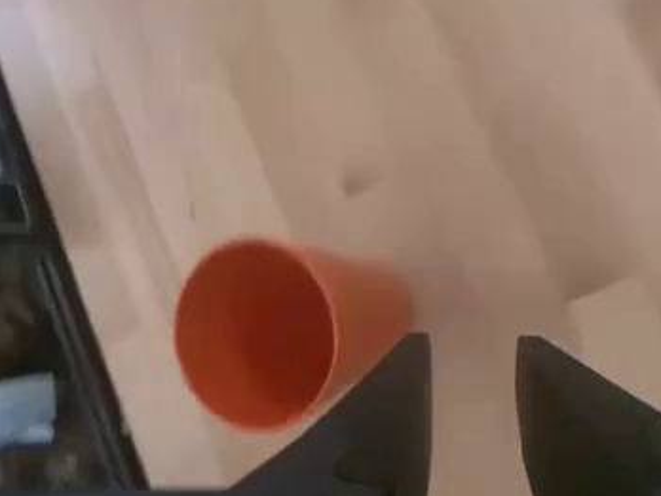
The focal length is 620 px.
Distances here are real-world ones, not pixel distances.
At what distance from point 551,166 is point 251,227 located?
20.2 cm

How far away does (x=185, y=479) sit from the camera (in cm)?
45.3

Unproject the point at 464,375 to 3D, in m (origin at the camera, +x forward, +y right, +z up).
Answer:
(0.353, 0.079, -0.075)

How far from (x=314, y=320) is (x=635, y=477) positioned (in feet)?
0.978

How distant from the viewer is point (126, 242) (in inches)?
19.01

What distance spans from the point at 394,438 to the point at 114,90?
47.5 cm

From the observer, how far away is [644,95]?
30.9 centimetres

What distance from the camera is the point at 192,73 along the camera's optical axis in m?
0.456

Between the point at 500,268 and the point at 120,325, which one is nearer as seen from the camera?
the point at 500,268

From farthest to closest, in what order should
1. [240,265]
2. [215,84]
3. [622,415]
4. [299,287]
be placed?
[215,84] → [299,287] → [240,265] → [622,415]

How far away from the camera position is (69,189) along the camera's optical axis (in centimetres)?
51.2

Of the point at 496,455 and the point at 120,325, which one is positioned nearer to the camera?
the point at 496,455

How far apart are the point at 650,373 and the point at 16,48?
53.5cm

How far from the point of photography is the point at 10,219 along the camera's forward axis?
19.37 inches

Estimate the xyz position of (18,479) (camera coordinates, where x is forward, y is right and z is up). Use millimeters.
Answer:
(690, -325, -245)

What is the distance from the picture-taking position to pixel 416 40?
373 mm

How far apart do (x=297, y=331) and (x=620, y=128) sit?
0.677 feet

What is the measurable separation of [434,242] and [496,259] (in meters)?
0.040

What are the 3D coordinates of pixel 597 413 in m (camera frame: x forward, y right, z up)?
(0.071, 0.032, -0.020)

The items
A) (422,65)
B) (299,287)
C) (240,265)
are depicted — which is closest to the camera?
(240,265)

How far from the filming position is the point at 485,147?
35.1 cm

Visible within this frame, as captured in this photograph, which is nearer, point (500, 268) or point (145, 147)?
point (500, 268)

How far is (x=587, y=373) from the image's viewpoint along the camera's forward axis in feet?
0.266
